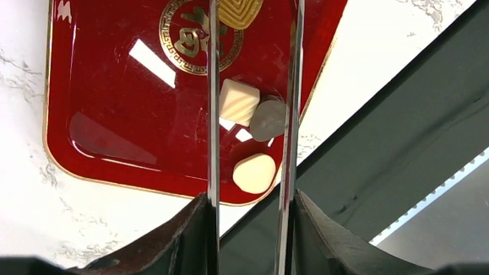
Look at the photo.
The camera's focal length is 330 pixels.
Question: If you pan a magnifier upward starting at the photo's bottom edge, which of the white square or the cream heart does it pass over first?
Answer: The cream heart

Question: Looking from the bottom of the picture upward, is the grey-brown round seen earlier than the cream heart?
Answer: No

